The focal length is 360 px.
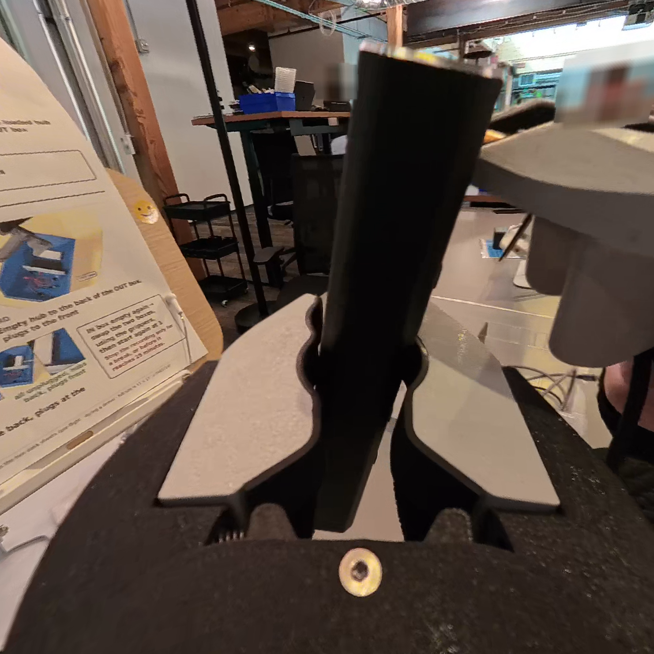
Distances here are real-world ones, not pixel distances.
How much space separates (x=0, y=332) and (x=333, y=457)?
1.027ft

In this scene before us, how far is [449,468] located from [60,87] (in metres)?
4.53

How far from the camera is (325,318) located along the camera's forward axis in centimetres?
9.1

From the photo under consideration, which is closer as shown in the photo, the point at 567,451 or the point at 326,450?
the point at 567,451

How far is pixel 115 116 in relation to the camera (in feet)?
13.51

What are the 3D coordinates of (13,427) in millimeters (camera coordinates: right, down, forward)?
(-232, 76, 298)

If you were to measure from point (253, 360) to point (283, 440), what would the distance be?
2.9 cm

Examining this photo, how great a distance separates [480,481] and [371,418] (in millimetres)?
43

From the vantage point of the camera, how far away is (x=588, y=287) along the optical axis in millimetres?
78

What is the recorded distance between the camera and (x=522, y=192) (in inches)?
2.80

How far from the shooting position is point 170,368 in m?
0.39

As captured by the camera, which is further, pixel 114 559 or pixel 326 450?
pixel 326 450

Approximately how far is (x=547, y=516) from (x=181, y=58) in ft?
20.32

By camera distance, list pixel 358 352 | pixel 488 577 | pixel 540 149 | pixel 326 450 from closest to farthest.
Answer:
pixel 488 577, pixel 540 149, pixel 358 352, pixel 326 450

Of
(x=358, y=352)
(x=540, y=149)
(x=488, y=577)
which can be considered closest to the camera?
(x=488, y=577)

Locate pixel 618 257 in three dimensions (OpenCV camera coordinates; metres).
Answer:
(0.064, -0.015, 0.071)

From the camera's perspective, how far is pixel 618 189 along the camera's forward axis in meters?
0.06

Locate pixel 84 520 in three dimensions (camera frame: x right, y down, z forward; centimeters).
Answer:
(-3.9, 3.2, 6.4)

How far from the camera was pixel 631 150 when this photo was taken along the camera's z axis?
6.1 centimetres

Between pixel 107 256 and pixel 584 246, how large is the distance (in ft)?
1.29

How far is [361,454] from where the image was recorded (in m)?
0.11

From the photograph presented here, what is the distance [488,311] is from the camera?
1.756 feet

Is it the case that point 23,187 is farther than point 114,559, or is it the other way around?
point 23,187
